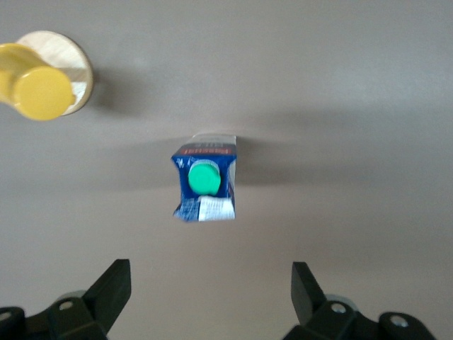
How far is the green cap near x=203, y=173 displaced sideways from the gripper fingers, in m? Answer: Maybe 0.016 m left.
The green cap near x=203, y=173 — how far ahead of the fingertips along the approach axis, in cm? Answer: That'd be 12.6 cm.
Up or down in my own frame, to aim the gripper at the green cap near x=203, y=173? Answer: You'd move up.
